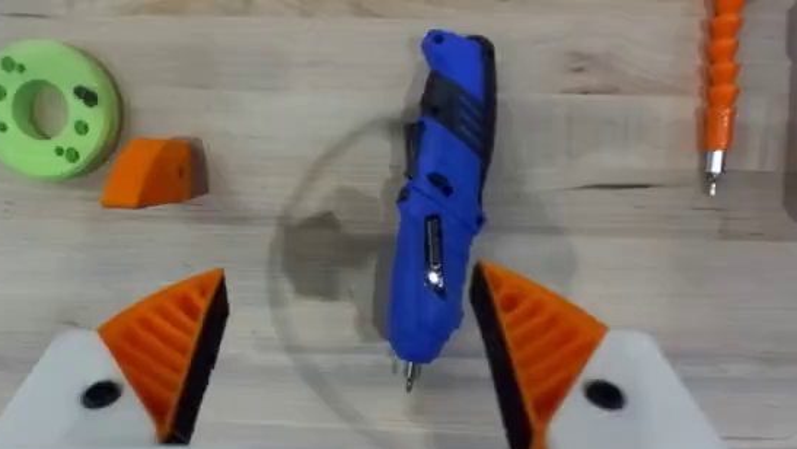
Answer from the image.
Tell me if the blue screwdriver near 449,137 is wider than 2.5 cm.
A) Yes B) No
Answer:
A
Okay, the small orange block near 150,172 versus the green disc near 34,64: which one's closer to the camera?
A) the green disc B) the small orange block
Answer:
B
From the image, estimate how long the blue screwdriver near 449,137 really is.
A) 7.2 cm B) 12.0 cm C) 33.7 cm D) 20.1 cm
Answer:
D
